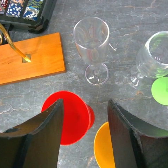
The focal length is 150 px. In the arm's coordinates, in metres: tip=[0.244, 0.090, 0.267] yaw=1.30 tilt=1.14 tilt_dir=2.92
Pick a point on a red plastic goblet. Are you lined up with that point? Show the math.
Red plastic goblet: pixel (77, 117)
Going straight down, the gripper lands at: (96, 114)
Offset right in the image ≈ -0.024 m
Offset up in the image ≈ -0.012 m
Image right, in the arm's axes = (cos(yaw), sin(yaw)) = (cos(1.30), sin(1.30)) = (0.267, 0.964)
Image up, in the arm's axes = (-sin(yaw), cos(yaw)) = (-0.964, 0.267)
Move = offset right × image right + offset up × image up = -0.024 × (0.267, 0.964) + (-0.012) × (-0.964, 0.267) = (0.005, -0.026) m
Goal = tip + move = (0.244, 0.090) + (0.005, -0.026) = (0.249, 0.064) m
Distance to move = √(0.005² + (-0.026)²) = 0.026 m
Lined up (within 0.02 m)? 0.026 ≥ 0.02, so no
